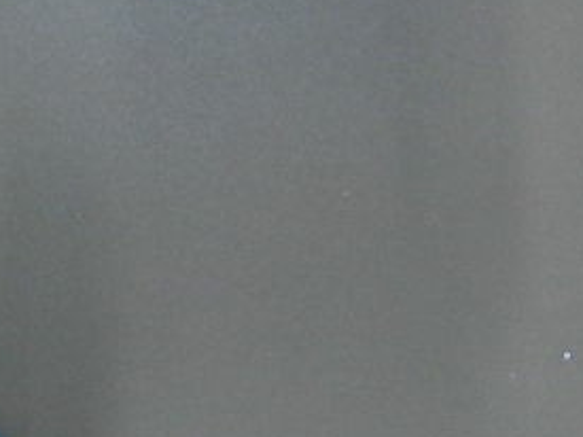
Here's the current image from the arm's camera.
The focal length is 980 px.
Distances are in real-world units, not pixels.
What is the direct line distance between point (564, 136) and point (113, 353)?
16.4 cm
Can you tell how far point (113, 121) is from the camera?
32.2 cm
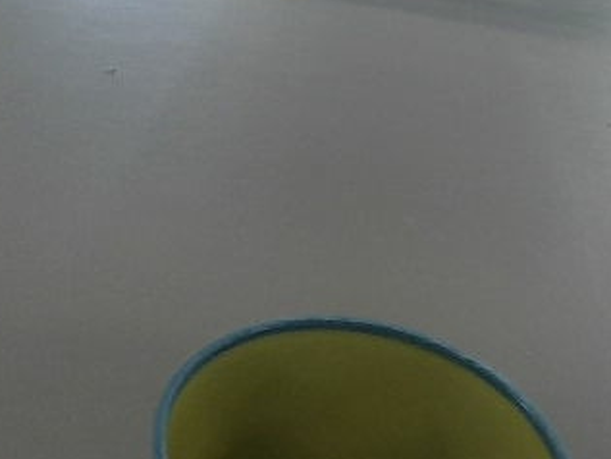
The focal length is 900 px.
What is the direct line distance between point (108, 45) and point (85, 238)?
24.6 cm
Can you tell how far point (108, 45) is from the camera?
60.2 cm
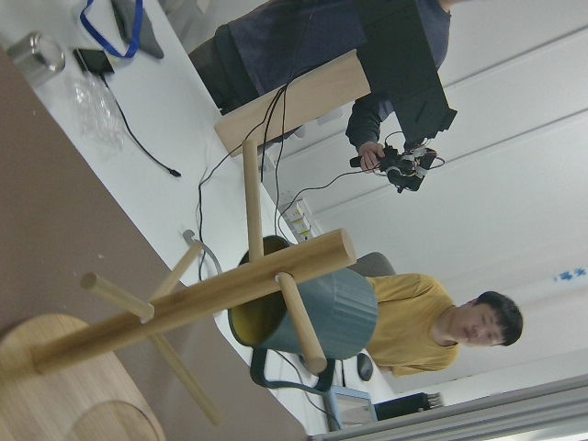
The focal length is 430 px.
What is the direct line distance between point (95, 372) and point (252, 384)?
27.1 cm
Can you tell how far point (316, 115) is from the camera?
97.9 cm
